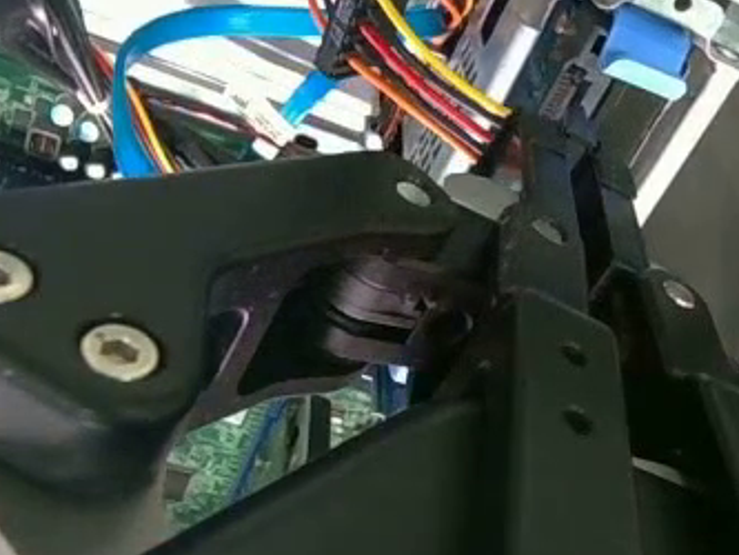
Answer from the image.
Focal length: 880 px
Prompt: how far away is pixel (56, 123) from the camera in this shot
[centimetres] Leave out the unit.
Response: 32.0

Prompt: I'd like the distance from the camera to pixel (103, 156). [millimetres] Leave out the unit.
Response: 327

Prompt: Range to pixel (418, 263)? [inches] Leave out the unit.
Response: 4.3

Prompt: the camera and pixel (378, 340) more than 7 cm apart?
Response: yes

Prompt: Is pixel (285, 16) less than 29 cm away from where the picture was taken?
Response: yes

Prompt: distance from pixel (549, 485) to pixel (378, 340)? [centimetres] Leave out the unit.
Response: 4.2

